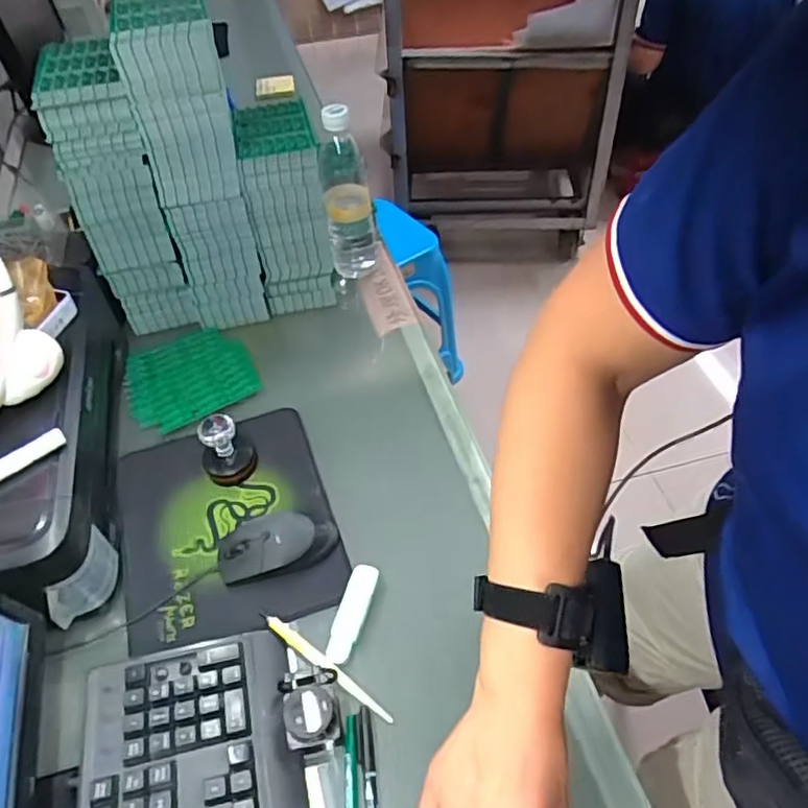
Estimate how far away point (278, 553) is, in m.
0.593
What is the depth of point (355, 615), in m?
0.561
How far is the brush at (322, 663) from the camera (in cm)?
54.5
